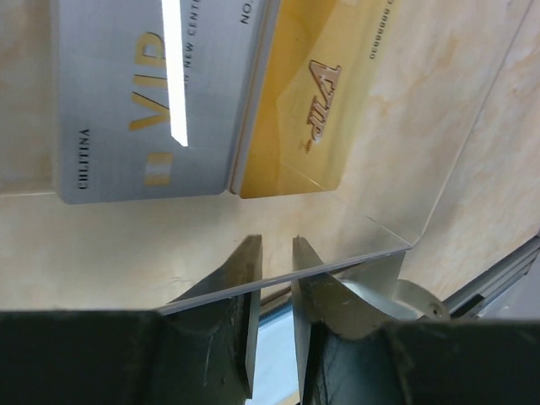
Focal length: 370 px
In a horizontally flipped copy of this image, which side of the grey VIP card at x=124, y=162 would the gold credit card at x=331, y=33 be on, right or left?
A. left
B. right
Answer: A.
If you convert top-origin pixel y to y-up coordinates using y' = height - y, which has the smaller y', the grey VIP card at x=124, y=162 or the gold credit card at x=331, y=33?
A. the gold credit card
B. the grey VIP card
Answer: B.
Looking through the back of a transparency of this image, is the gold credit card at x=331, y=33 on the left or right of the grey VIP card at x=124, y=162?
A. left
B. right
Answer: A.
